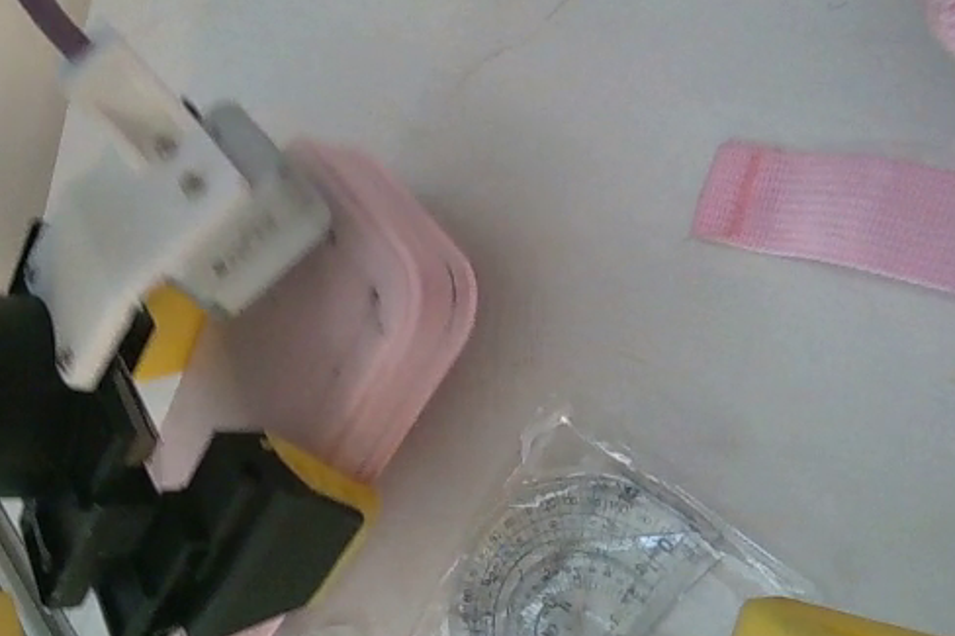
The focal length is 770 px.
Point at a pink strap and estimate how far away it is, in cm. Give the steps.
Position in the image: (901, 220)
Edges: (843, 264), (867, 157)
Span in pixels = √((867 − 843)² + (264 − 157)²) = 110 px
True span ≈ 2.5 cm
Depth = focal length × true span / span in pixels = 770 × 2.5 / 110 = 17.5 cm
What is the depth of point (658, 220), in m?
0.218
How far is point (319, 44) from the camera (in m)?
0.338
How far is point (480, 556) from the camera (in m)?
0.256
